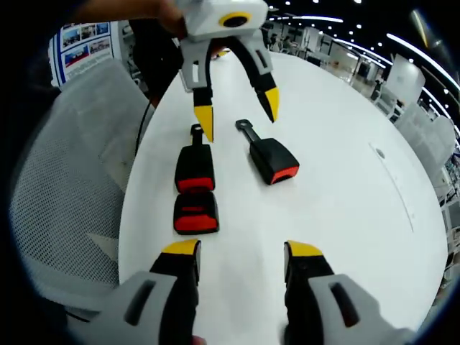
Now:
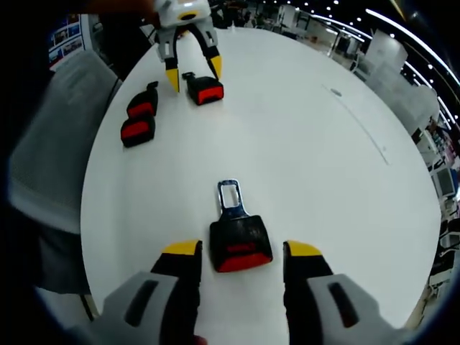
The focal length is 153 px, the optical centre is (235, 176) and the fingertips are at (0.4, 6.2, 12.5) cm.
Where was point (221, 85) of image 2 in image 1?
[297, 162]
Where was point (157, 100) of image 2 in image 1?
[212, 163]
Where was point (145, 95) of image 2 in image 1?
[195, 151]
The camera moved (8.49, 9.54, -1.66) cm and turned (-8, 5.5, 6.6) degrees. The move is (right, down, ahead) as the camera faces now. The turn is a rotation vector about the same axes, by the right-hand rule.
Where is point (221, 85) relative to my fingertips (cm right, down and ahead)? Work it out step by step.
Same point in image 1: (297, 162)
Lens distortion: too large to triangulate
Depth by eye ≈ 21.7 cm
Right of the camera ≈ -2.2 cm
Down from the camera ≈ -15.0 cm
Offset = (right, down, depth) - fingertips = (-2.2, -15.0, 21.7) - (0.4, 6.2, 12.5) = (-2.6, -21.2, 9.2) cm
Is that point where the fingertips would close? no
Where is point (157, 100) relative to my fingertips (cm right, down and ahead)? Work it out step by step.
Same point in image 1: (212, 163)
Lens distortion: too large to triangulate
Depth by eye ≈ 22.3 cm
Right of the camera ≈ -14.0 cm
Down from the camera ≈ -13.7 cm
Offset = (right, down, depth) - fingertips = (-14.0, -13.7, 22.3) - (0.4, 6.2, 12.5) = (-14.4, -19.9, 9.8) cm
Is that point where the fingertips would close? no
